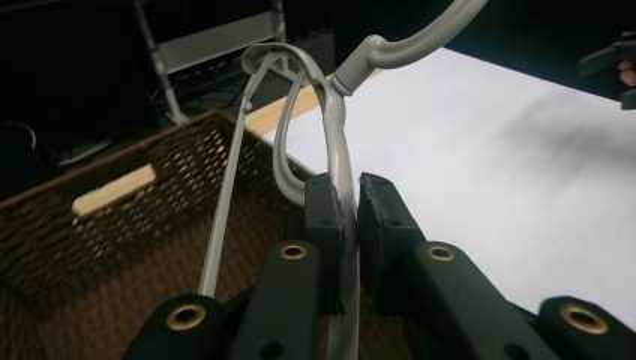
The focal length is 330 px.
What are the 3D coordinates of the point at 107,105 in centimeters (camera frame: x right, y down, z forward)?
(-93.7, -33.1, 143.6)

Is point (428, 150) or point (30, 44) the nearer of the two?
point (428, 150)

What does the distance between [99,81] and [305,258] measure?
5.339ft

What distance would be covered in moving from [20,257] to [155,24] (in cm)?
182.5

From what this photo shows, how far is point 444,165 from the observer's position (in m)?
0.485

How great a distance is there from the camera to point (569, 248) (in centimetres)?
38.0

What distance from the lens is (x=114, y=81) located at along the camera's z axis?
137.0 cm

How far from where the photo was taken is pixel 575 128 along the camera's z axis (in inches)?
21.63

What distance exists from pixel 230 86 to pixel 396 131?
1.793 m

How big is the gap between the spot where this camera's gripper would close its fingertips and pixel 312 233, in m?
0.037

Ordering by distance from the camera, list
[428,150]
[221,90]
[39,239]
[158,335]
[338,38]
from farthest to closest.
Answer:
[221,90]
[338,38]
[428,150]
[39,239]
[158,335]

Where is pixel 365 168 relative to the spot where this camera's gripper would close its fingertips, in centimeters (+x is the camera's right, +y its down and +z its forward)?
(6.0, -2.5, 37.0)

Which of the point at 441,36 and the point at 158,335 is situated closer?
the point at 158,335

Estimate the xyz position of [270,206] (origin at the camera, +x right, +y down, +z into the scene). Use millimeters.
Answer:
(-60, 33, 415)

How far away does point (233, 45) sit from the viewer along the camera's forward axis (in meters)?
1.893

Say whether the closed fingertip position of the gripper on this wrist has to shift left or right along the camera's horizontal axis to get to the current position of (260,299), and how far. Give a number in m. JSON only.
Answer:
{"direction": "left", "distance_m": 0.020}

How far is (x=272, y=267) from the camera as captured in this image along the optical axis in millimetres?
66

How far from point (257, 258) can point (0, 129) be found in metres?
1.233

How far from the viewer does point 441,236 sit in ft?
1.295

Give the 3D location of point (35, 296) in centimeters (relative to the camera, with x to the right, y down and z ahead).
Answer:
(-28.7, 11.8, 32.8)

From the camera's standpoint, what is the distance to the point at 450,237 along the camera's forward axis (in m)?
0.393

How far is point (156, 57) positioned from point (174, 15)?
0.374m

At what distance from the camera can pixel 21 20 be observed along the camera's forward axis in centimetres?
112.6

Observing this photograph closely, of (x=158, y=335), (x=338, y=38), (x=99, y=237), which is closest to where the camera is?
(x=158, y=335)

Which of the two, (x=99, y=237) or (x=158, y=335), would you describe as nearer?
(x=158, y=335)

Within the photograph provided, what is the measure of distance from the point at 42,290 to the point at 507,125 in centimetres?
68.1

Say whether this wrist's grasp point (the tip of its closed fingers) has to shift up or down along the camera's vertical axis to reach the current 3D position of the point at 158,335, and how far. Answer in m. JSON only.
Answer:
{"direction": "down", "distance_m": 0.018}
